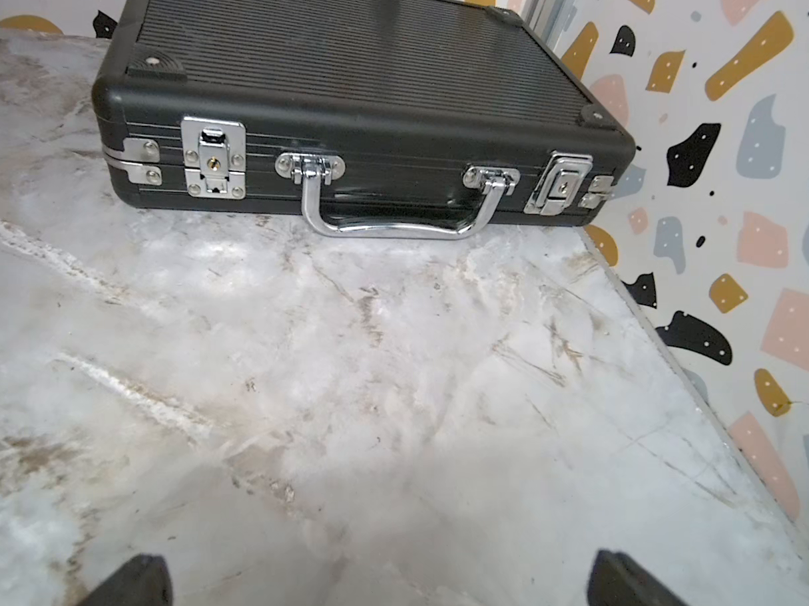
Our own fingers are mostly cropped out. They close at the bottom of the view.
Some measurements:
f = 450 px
Estimate the distance between the camera and the black briefcase. Give it in cm. Return JSON.
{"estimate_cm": 22.8}
Measure how far the black briefcase sits above or below the gripper's centerline in the wrist view. Give it in cm. Return JSON. Positive means down.
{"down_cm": -7.6}
